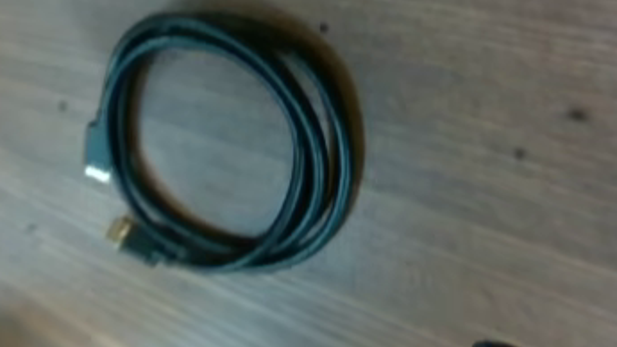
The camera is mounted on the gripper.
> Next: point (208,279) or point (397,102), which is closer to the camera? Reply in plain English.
Between point (208,279) and point (397,102), the lens is nearest to point (397,102).
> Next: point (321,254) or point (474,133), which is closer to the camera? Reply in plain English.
Between point (321,254) and point (474,133), the lens is nearest to point (474,133).
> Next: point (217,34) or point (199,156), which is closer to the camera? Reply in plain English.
Between point (217,34) and point (199,156), the lens is nearest to point (217,34).
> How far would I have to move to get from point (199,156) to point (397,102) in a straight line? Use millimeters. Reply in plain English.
distance from point (199,156) to point (397,102) is roughly 86 millimeters
